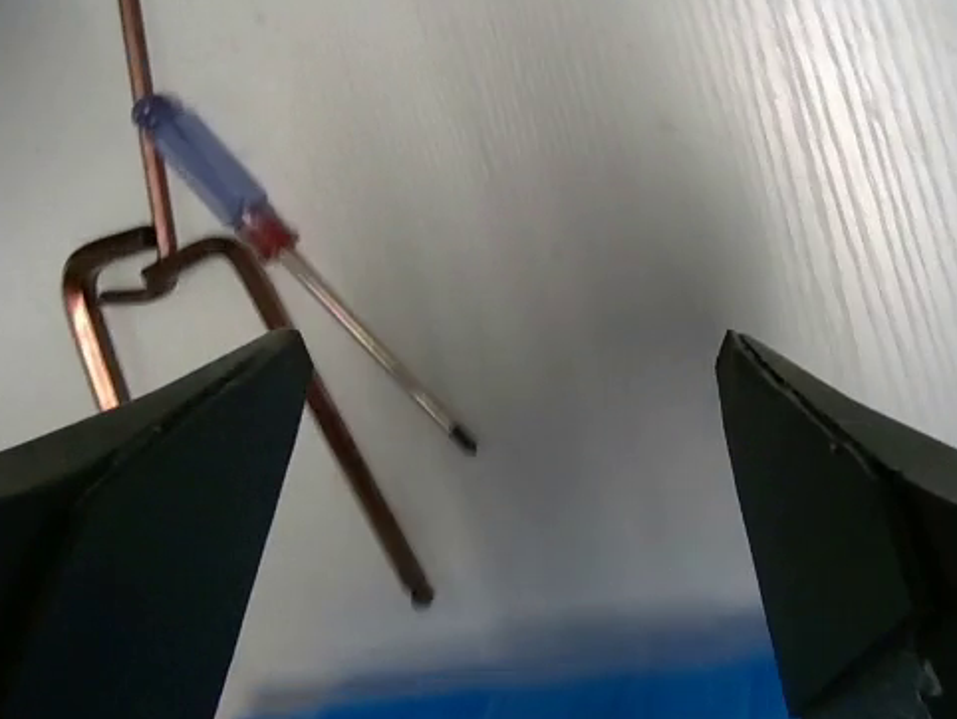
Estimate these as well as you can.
> Which of the image's two halves, right or left, should you print if you want the long brown hex key at pixel [82, 298] out of the print?
Right.
> The long brown hex key at pixel [82, 298] gets reached by a sideways scan starting at the image centre if the scan goes which way, right or left?
Left.
